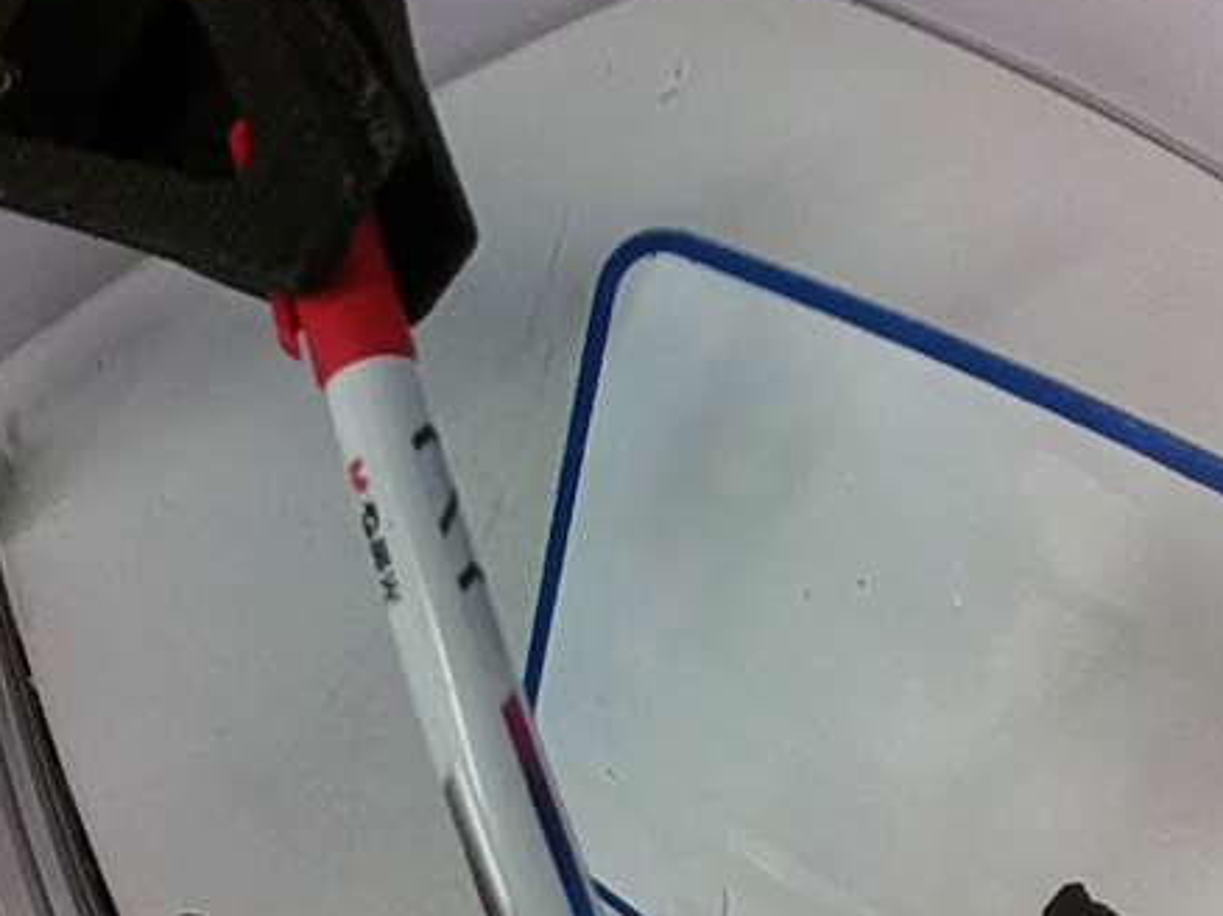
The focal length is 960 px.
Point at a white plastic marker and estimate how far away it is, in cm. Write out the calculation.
Location: (420, 579)
Endpoints: (423, 729), (520, 695)
Size in the image = √((520 − 423)² + (729 − 695)²) = 103 px
Real size ≈ 1.0 cm
Depth = focal length × real size ÷ size in the image = 960 × 1.0 ÷ 103 = 9.3 cm
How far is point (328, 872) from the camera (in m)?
0.34
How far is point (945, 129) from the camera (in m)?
0.56
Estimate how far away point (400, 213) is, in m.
0.10
